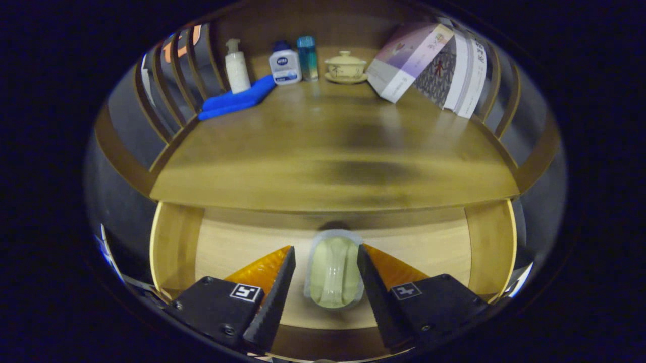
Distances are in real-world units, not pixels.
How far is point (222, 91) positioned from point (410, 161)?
1.448 feet

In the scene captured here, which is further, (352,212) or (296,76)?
(296,76)

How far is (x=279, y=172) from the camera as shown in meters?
0.136

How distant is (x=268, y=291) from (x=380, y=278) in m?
0.068

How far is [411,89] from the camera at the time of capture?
0.254 m

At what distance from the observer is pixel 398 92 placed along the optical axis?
0.611 feet

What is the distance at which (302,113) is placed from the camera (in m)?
0.193

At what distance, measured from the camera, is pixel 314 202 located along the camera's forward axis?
0.391ft

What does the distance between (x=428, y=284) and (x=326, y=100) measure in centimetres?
26.8

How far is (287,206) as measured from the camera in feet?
0.388

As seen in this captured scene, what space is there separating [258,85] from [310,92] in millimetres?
126

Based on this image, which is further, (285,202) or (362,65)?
(362,65)

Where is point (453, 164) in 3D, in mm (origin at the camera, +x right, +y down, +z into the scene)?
(134, -24, 133)

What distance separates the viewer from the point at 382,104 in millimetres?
205

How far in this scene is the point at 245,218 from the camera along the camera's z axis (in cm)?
23.4

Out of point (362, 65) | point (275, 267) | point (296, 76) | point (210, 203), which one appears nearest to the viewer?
point (275, 267)

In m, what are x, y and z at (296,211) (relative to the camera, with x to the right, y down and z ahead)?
(-0.023, 0.023, 0.117)

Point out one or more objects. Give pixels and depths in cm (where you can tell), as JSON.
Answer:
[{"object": "open drawer", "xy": [227, 242], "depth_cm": 20.9}, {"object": "packet", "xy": [333, 272]}, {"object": "glossy wooden countertop", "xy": [333, 151], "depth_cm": 14.7}, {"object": "curved wooden side slats", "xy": [177, 74]}]
